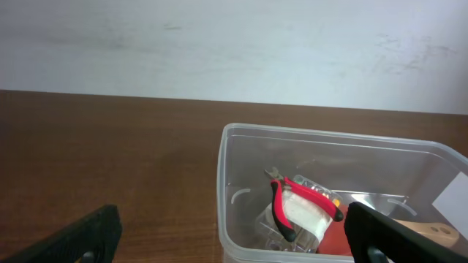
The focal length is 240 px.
**How far would my fingertips travel in a straight line to get to the pliers in centimeters? Format: JSON**
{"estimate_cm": 21.4}

**In the wrist view, how should the gripper be shifted to sit in line with the wooden handle in centimeters? Format: JSON Use signs: + is left and up.**
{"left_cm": -26.0, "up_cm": -17.2}

**What depth would a depth sensor at the camera report for the wooden handle in centimeters? Format: JSON**
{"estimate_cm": 29.5}

